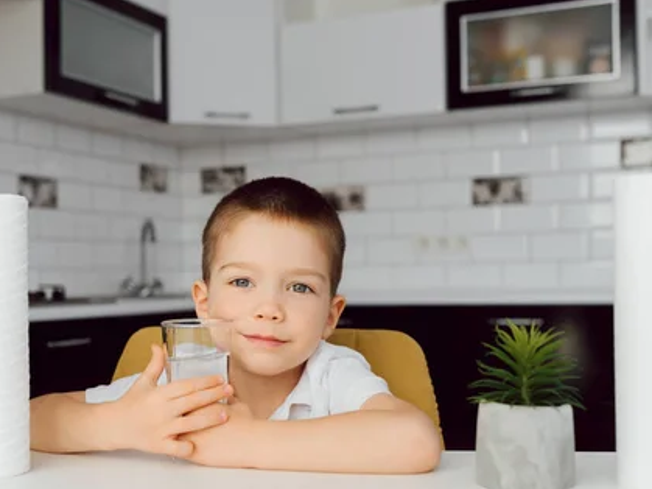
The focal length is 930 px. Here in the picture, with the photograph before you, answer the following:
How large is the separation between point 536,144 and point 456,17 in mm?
623

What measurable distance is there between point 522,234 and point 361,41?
100cm

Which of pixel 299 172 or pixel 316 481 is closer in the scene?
pixel 316 481

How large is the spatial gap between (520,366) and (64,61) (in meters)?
2.58

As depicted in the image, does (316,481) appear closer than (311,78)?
Yes

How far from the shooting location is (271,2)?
3.77m

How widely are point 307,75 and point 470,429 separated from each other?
1542mm

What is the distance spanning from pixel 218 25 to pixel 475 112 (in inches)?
42.5

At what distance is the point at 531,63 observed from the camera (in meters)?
3.44

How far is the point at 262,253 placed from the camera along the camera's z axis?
1.30 m

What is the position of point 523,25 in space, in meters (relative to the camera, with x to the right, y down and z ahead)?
(0.72, -0.80, 3.44)

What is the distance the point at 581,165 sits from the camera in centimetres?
370

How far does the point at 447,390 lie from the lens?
3.18 metres

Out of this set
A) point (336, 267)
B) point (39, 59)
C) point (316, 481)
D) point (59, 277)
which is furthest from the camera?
point (59, 277)

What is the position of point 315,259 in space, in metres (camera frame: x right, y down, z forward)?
(-0.02, 0.02, 1.33)

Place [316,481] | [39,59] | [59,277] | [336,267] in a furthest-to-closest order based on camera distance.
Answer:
1. [59,277]
2. [39,59]
3. [336,267]
4. [316,481]

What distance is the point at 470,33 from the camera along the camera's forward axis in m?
3.50

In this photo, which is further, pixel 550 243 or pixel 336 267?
pixel 550 243

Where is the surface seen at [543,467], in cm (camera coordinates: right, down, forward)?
(18, 18, 77)

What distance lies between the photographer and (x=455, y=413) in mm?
3138

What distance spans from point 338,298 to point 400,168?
2.55m

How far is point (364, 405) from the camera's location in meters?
1.11

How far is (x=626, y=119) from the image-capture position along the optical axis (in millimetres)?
3654
